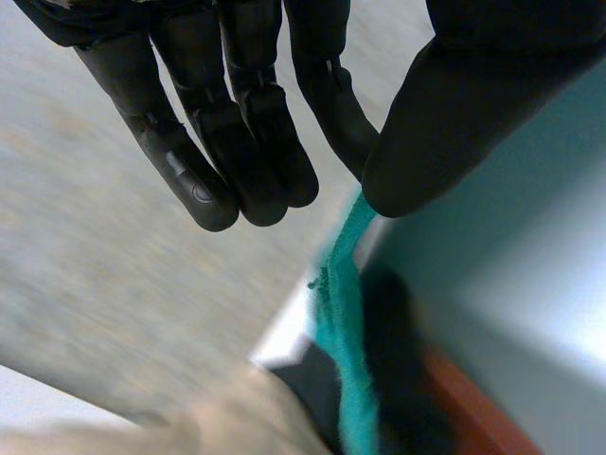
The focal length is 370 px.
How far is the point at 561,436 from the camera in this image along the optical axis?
0.211 m

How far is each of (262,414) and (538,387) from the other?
0.175 metres

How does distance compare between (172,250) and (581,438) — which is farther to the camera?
(172,250)

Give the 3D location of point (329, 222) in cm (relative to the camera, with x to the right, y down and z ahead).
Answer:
(4.2, -1.4, 61.6)

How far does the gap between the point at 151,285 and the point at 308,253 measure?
24.5 cm

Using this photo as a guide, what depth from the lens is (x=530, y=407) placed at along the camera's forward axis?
0.231 meters

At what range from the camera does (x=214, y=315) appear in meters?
0.575

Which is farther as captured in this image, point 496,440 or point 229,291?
point 229,291

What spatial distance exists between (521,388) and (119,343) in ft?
1.695

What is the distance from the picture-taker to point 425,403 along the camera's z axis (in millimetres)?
247

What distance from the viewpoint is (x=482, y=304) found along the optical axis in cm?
30.0

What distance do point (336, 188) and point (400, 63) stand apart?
241 mm

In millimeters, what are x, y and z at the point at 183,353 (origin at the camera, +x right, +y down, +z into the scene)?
(-185, 188, 569)

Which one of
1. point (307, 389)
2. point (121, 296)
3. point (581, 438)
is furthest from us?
point (121, 296)

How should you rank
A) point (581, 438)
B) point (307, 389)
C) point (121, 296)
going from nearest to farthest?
point (581, 438)
point (307, 389)
point (121, 296)

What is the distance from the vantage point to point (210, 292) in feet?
1.866

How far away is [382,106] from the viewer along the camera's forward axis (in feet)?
2.090

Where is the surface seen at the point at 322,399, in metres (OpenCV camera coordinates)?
(0.014, 0.128, 0.280)

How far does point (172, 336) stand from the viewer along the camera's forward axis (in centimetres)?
56.2

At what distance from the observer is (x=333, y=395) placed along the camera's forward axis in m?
0.272

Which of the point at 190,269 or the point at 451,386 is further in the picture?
the point at 190,269

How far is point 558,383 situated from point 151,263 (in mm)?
494

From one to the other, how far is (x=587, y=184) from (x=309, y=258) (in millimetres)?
392
